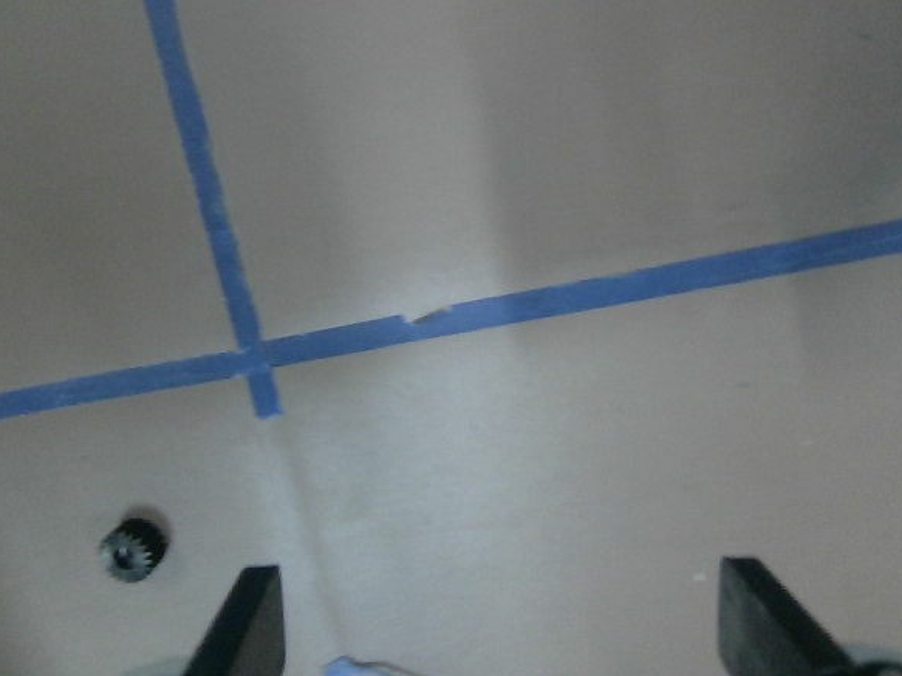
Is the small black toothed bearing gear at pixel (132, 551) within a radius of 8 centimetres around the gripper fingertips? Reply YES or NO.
NO
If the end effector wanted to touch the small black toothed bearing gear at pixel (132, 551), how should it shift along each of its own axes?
left by 12.9 centimetres; down by 4.2 centimetres; forward by 10.7 centimetres
